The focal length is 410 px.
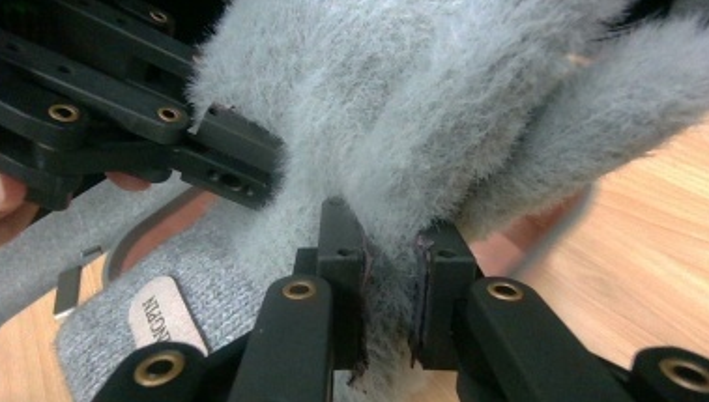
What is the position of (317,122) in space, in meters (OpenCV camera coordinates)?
(-0.011, -0.022, 0.117)

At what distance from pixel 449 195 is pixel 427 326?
0.035 meters

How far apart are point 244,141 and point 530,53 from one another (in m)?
0.078

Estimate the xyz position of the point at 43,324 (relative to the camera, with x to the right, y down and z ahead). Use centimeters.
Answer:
(-27.1, 10.8, 33.9)

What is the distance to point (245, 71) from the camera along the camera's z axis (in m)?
0.119

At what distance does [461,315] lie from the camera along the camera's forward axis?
7.6 cm

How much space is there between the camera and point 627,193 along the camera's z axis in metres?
0.311

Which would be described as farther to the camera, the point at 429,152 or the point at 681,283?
the point at 681,283

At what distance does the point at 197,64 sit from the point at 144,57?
0.62 inches

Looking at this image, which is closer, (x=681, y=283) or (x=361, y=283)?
(x=361, y=283)

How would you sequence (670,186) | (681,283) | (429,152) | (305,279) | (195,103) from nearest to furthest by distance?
(305,279) → (429,152) → (195,103) → (681,283) → (670,186)

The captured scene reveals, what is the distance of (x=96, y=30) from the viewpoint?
4.61 inches

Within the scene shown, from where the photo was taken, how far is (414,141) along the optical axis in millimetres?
103

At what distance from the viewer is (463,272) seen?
0.077 m

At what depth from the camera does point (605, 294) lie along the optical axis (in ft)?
0.894

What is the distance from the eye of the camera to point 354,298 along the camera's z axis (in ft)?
0.253

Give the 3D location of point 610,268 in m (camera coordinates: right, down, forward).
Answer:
(0.174, 0.046, 0.281)

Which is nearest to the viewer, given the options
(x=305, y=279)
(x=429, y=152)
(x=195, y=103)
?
(x=305, y=279)

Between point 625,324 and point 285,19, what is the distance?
272mm

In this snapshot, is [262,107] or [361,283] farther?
[262,107]

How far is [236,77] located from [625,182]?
1.025ft

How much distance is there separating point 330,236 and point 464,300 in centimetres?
2.9

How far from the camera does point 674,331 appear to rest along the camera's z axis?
0.252 m
